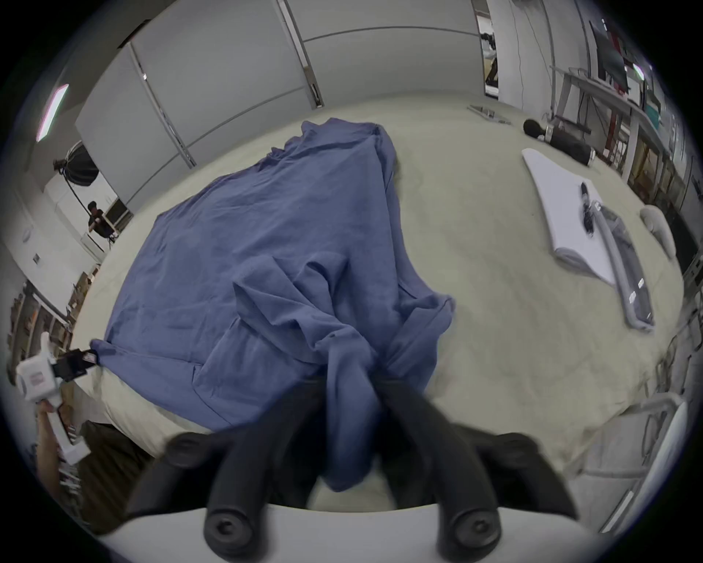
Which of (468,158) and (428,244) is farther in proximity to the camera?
(468,158)

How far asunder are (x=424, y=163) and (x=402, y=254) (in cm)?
15.8

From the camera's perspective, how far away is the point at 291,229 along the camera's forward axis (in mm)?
188

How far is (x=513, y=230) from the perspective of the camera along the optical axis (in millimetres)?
152

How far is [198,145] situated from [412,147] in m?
1.583

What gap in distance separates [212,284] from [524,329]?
275 millimetres

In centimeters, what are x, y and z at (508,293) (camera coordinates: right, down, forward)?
(11.6, 0.9, 12.6)

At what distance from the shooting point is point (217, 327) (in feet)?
0.486

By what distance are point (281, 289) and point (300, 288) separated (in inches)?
0.52

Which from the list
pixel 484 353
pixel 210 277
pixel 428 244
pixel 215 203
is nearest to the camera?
pixel 484 353

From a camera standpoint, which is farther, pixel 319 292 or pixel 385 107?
pixel 385 107

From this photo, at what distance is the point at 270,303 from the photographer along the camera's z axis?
133mm

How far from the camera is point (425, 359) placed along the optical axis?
105mm

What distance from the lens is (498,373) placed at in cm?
10.3

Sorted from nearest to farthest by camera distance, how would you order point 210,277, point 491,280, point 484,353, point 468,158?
point 484,353
point 491,280
point 210,277
point 468,158

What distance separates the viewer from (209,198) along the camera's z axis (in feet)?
0.943

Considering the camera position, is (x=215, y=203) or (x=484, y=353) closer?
(x=484, y=353)

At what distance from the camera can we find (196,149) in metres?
1.019

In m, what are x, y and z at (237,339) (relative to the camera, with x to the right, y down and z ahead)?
(-0.081, 0.041, 0.132)

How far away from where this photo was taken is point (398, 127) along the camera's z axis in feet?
1.066

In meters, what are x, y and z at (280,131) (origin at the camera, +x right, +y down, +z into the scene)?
(-0.234, -0.495, 0.541)

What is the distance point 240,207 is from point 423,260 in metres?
0.229

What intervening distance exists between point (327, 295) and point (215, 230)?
0.193 metres
